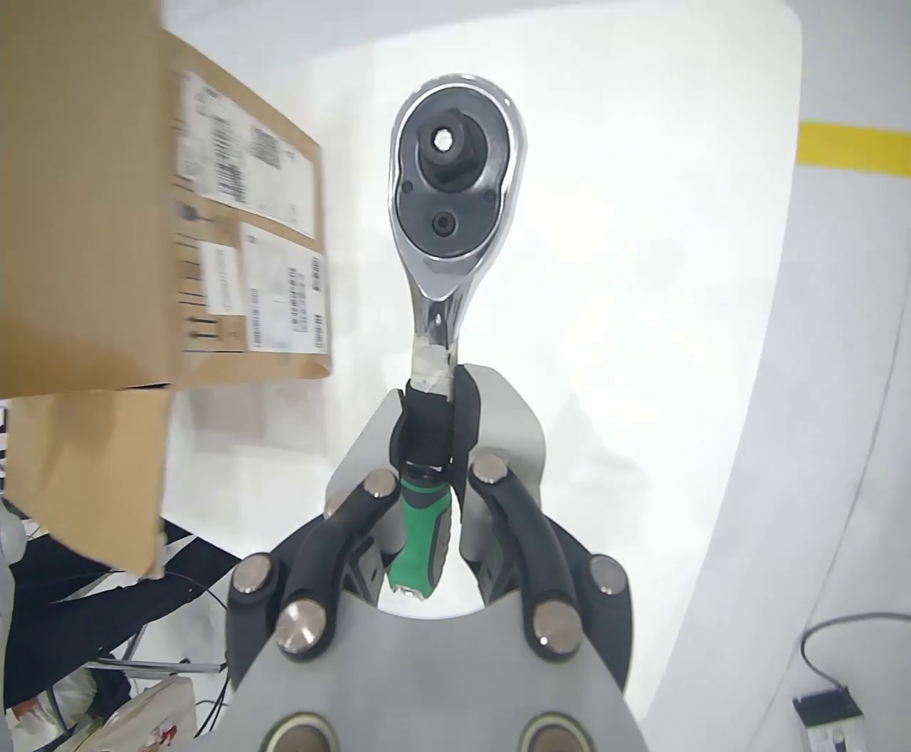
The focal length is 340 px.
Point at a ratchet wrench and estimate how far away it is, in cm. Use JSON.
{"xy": [457, 155], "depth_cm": 7.9}
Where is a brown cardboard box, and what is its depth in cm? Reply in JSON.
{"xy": [162, 204], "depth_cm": 20.5}
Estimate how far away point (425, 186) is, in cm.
8.7
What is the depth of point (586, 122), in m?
0.255
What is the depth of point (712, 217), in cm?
23.3
